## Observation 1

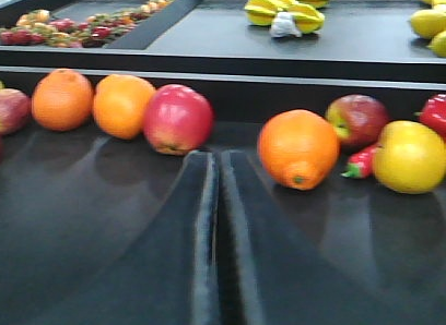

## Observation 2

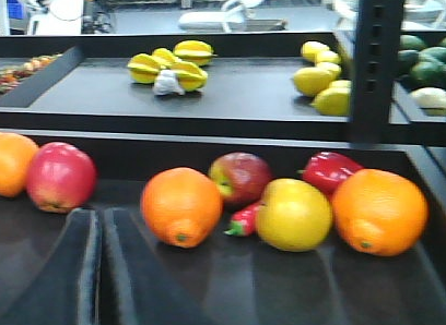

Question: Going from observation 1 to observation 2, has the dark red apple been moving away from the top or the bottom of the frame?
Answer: the top

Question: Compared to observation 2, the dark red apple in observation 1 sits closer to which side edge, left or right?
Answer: right

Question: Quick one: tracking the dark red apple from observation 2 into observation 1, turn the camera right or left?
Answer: right

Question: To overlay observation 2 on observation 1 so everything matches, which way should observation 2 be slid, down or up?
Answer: up

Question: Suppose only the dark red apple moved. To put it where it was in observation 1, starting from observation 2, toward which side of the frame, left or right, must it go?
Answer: right

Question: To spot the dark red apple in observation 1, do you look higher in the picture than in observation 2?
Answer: yes

